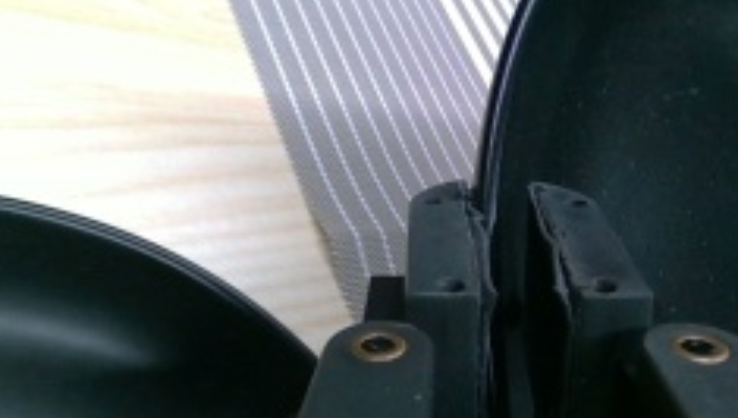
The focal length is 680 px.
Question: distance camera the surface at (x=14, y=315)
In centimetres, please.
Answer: 16cm

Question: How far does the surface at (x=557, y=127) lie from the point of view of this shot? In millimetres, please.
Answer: 156mm

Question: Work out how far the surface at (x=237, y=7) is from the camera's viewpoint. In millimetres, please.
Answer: 301mm

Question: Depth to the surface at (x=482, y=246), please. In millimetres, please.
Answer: 92mm

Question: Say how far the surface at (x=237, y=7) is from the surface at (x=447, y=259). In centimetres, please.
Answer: 24cm

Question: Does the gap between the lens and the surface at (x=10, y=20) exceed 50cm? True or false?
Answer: false

